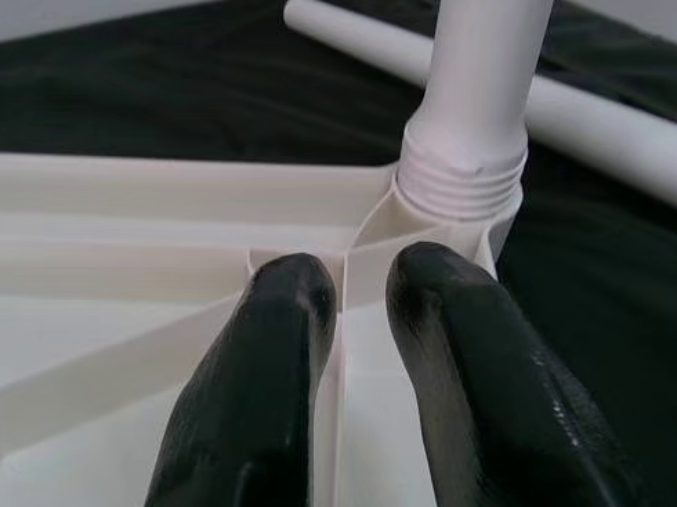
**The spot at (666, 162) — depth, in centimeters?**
26.9 cm

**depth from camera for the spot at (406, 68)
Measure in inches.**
14.6 in

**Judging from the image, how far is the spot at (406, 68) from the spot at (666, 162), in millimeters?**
172 mm

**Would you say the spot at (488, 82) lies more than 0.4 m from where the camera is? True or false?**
false

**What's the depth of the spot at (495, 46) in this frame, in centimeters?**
18.4 cm

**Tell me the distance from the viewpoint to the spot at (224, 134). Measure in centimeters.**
33.6 cm

